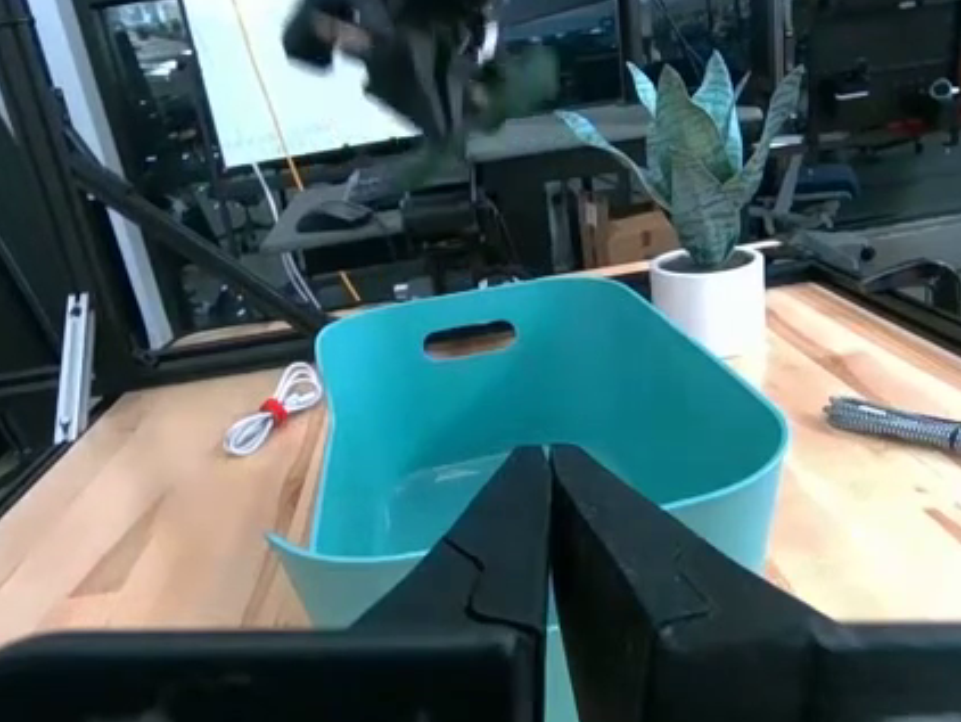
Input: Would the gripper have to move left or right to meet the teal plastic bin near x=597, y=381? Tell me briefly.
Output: Easy: right.
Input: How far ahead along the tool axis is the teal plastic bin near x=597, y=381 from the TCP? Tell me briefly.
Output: Around 0.315 m to go.
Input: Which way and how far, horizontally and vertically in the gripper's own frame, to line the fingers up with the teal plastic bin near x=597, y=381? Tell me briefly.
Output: You'd move 0.059 m right and 0.120 m down.
